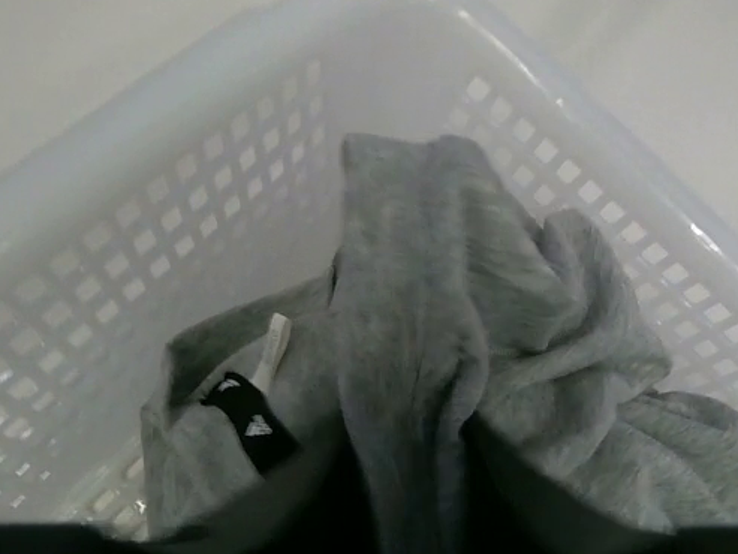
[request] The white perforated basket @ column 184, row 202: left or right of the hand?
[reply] Left for the white perforated basket.
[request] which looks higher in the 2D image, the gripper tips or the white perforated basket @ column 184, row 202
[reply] The white perforated basket @ column 184, row 202 is higher in the 2D image.
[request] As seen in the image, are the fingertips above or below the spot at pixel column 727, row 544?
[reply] The fingertips appear above the spot at pixel column 727, row 544 in the image.
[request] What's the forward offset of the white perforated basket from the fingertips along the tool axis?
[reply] 6.1 cm or so.
